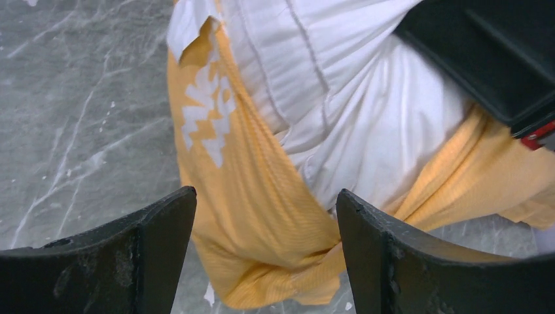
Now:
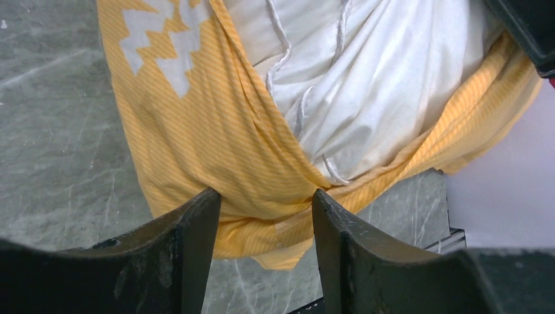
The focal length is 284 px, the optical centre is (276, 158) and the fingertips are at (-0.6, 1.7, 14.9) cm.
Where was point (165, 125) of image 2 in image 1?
[208, 190]
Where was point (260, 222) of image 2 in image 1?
[278, 271]
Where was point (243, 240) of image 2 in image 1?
[265, 288]
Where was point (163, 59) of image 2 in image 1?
[206, 139]
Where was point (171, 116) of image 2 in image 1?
[211, 182]
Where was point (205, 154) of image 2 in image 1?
[234, 212]
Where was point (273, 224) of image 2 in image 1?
[289, 273]
